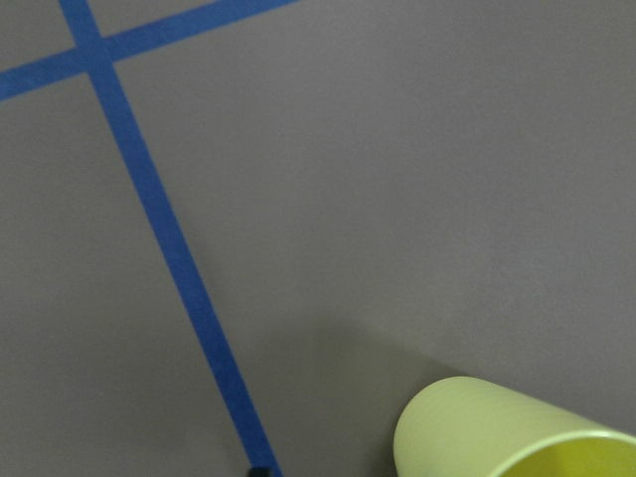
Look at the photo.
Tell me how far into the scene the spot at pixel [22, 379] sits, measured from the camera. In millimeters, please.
approx. 177mm
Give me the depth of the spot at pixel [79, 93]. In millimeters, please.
approx. 176mm
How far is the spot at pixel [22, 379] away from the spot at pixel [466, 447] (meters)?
approx. 0.164m
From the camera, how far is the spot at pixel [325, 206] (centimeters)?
approx. 19.0cm
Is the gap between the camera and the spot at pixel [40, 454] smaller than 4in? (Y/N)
N
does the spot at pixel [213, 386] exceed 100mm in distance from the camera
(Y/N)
Y
